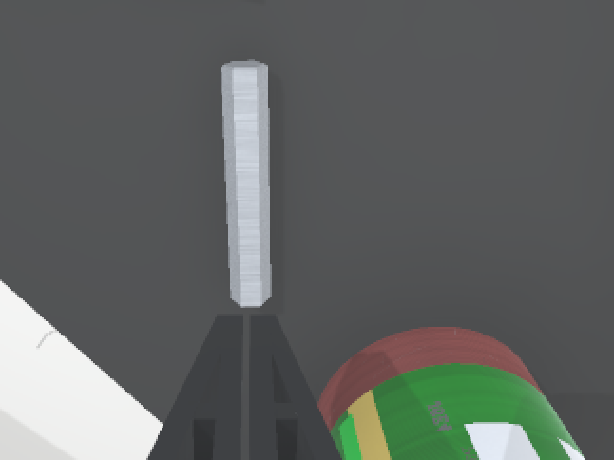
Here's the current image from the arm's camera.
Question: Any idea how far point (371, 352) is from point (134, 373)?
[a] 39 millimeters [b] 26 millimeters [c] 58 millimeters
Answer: c

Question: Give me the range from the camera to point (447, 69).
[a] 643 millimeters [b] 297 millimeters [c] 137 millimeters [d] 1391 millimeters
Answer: c

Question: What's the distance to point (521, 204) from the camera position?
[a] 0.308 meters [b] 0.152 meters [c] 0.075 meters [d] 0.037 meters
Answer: b

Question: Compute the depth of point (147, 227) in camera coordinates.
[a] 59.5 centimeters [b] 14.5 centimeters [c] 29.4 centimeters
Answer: b

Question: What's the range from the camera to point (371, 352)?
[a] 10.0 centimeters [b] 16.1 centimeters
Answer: b

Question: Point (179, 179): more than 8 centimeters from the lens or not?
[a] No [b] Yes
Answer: b

